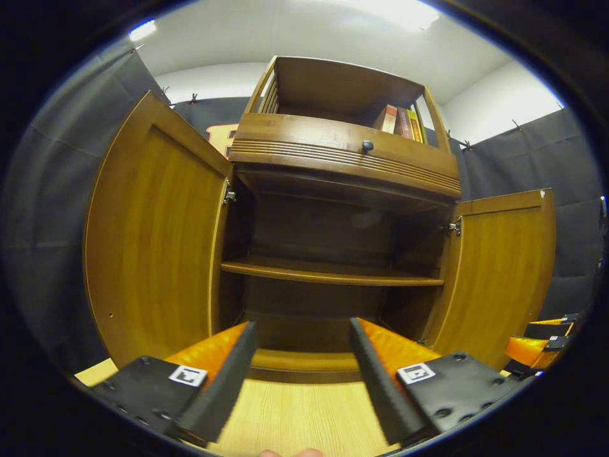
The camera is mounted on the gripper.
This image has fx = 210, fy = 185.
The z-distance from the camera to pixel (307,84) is 0.656 m.
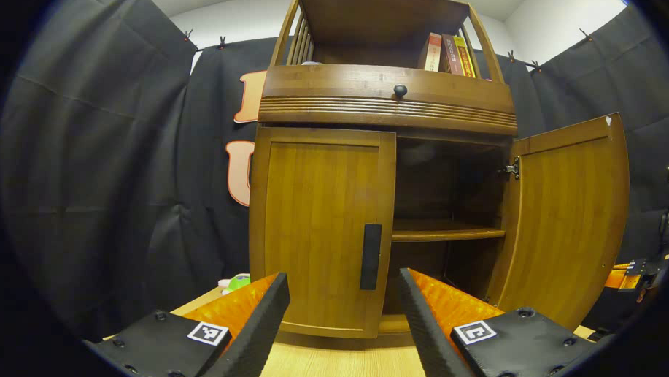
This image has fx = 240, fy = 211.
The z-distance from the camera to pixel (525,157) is 0.351 m.
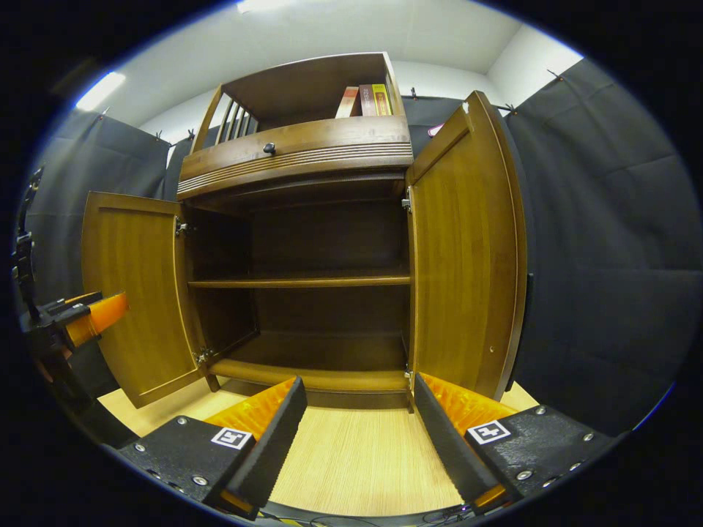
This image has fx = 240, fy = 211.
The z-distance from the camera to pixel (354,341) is 0.503 m.
